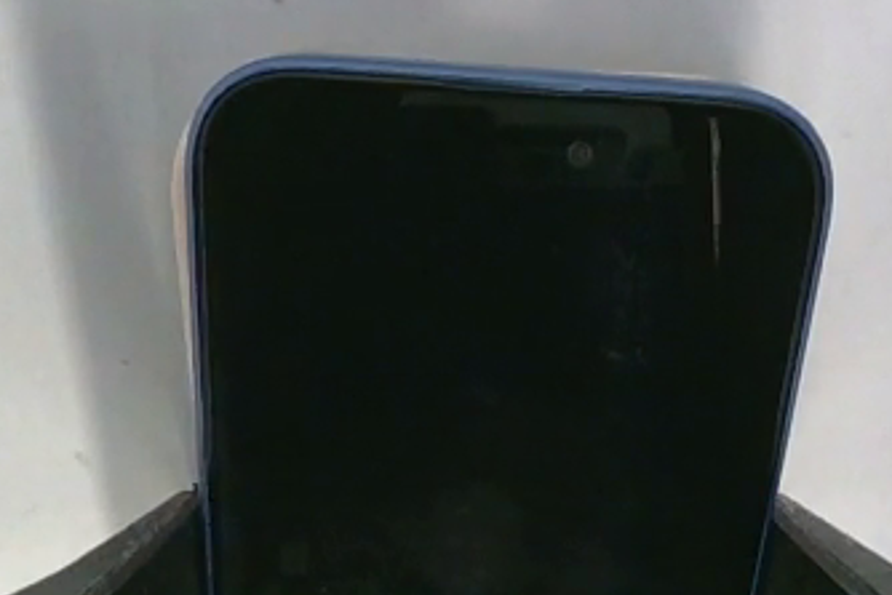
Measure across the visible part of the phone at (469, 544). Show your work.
Actual span ≈ 7.1 cm
Edges: (208, 528), (759, 562)
Apparent span = √((759 − 208)² + (562 − 528)²) = 552 px
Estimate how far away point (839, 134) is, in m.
0.134
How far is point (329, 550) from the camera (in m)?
0.134
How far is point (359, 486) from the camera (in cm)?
13.0
